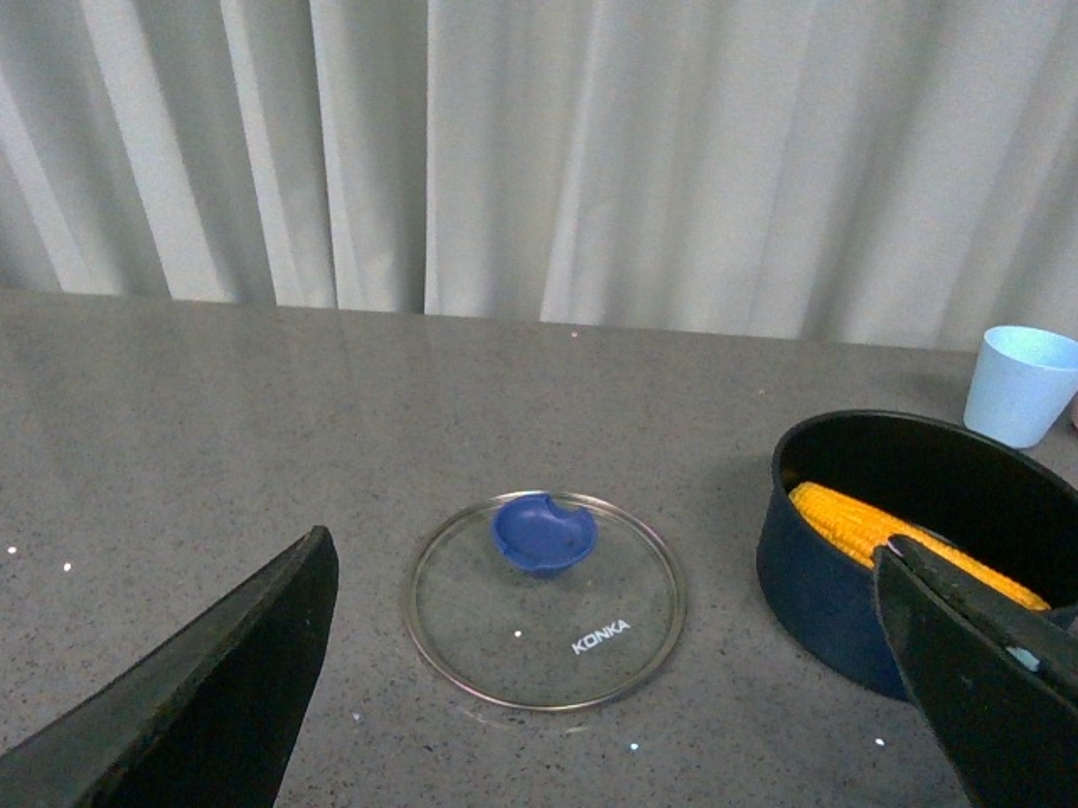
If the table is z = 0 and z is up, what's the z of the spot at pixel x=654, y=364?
0.000 m.

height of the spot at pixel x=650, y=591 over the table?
0.000 m.

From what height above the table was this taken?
0.311 m.

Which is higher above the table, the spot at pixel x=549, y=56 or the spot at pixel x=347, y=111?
The spot at pixel x=549, y=56.

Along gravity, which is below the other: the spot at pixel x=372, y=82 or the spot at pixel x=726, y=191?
The spot at pixel x=726, y=191.

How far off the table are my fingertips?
0.239 m.

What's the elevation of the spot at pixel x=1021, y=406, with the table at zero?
0.040 m.

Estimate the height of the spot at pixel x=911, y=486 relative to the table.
0.035 m.

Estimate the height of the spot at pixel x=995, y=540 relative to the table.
0.028 m.

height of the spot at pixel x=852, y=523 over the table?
0.060 m.

